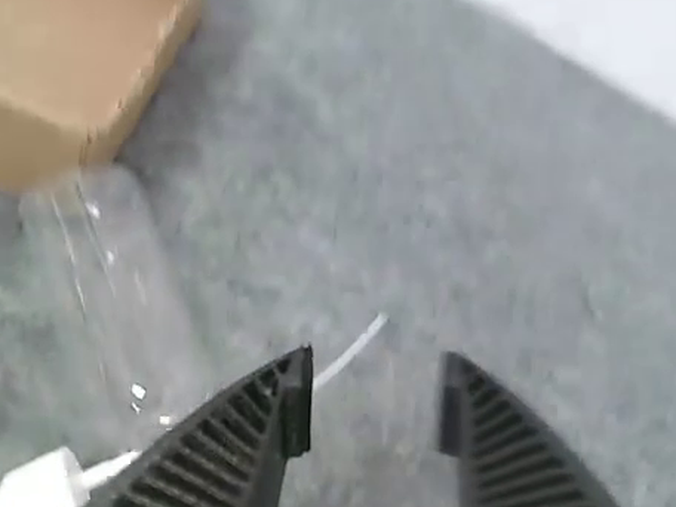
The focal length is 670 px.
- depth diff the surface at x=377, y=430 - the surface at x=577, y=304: -10.3 cm
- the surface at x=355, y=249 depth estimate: 29.8 cm
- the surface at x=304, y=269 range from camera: 28.4 cm
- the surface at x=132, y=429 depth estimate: 23.1 cm
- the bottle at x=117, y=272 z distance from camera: 25.7 cm
